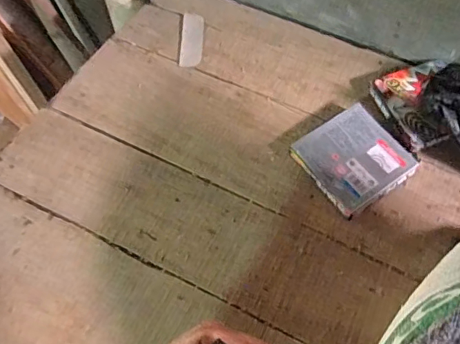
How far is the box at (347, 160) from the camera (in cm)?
73.2
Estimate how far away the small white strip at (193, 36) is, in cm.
89.6
